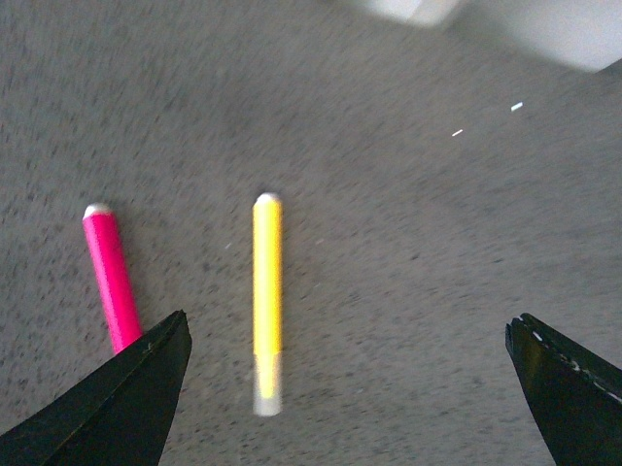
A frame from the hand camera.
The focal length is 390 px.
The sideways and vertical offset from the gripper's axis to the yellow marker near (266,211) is 3.6cm to the left and 3.5cm down.
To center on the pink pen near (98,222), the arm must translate left.
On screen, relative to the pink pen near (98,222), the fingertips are lower.
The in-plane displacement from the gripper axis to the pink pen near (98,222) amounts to 13.0cm to the left and 3.3cm down.
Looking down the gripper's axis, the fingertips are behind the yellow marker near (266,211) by 13.9cm.
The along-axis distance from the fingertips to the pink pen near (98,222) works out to 11.9cm.
